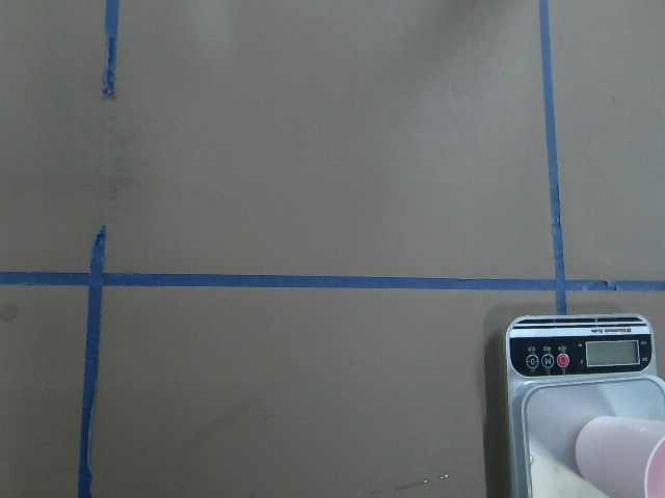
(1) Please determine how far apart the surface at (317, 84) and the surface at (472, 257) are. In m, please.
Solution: 0.205 m
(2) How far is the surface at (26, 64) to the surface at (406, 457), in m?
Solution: 0.440 m
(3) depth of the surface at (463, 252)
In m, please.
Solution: 0.432 m
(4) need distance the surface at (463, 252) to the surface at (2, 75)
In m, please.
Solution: 0.404 m
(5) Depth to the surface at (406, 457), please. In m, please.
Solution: 0.402 m
